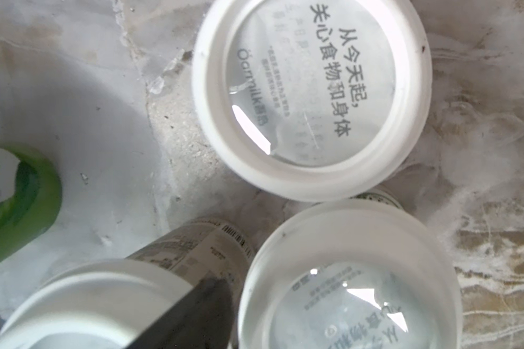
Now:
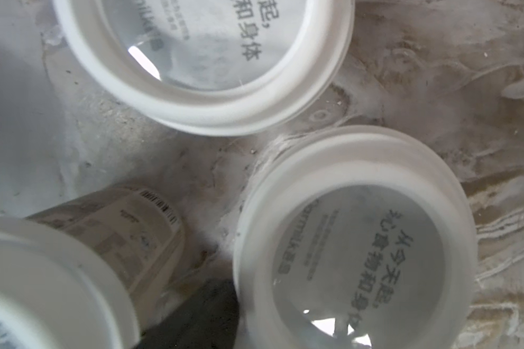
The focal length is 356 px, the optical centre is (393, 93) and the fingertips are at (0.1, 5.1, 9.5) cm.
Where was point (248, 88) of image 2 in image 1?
[343, 167]
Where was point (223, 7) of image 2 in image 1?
[320, 89]
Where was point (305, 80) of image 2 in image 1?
[392, 160]
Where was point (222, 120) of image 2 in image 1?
[318, 193]
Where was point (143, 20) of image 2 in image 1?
[253, 100]
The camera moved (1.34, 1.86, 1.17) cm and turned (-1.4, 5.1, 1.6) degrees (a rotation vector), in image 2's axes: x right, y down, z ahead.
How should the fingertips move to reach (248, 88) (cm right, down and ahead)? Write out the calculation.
Match in image 1: (343, 167)
Lens distortion: small, but non-square pixels can throw off triangulation
Depth: about 8.9 cm
Right of the camera = (x - centre x) * depth / focal length = (248 - 393) * 8.9 / 356 = -3.6 cm
Down from the camera = (y - centre y) * depth / focal length = (88 - 93) * 8.9 / 356 = -0.1 cm
From the fingertips = (right, down, depth) - fingertips = (-3.6, -0.1, 8.9) - (0.1, 5.1, 9.5) = (-3.7, -5.2, -0.6) cm
If I closed now, would that point be between the fingertips? no
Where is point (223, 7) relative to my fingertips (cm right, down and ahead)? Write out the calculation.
Match in image 1: (320, 89)
Lens distortion: small, but non-square pixels can throw off triangulation
Depth: about 9.7 cm
Right of the camera = (x - centre x) * depth / focal length = (223 - 393) * 9.7 / 356 = -4.6 cm
Down from the camera = (y - centre y) * depth / focal length = (7 - 93) * 9.7 / 356 = -2.3 cm
From the fingertips = (right, down, depth) - fingertips = (-4.6, -2.3, 9.7) - (0.1, 5.1, 9.5) = (-4.7, -7.4, 0.2) cm
If I closed now, would that point be between the fingertips? no
